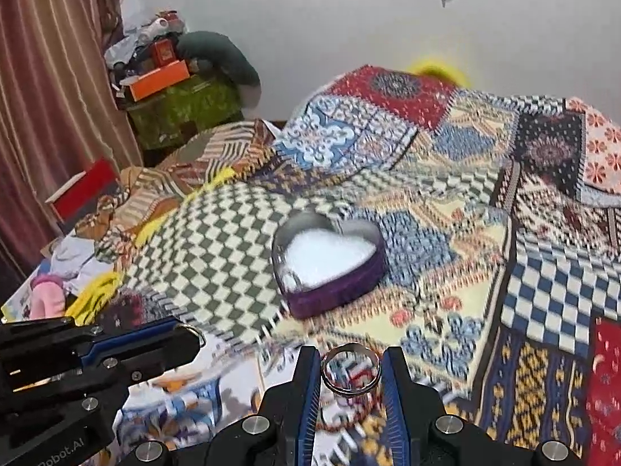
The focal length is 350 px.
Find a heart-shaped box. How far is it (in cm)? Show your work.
Pixel: (304, 300)
Edge pixels: (274, 276), (381, 234)
Span in pixels = √((381 - 274)² + (276 - 234)²) = 115 px
Real span ≈ 10.0 cm
Depth = focal length · real span / span in pixels = 350 · 10.0 / 115 = 30.4 cm
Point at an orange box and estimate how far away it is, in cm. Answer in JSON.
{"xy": [172, 73], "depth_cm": 124.2}
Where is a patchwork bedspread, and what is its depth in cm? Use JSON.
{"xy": [540, 290], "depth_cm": 25.9}
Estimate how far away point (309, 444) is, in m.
0.082
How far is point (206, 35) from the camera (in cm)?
127.4
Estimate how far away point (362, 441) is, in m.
0.180
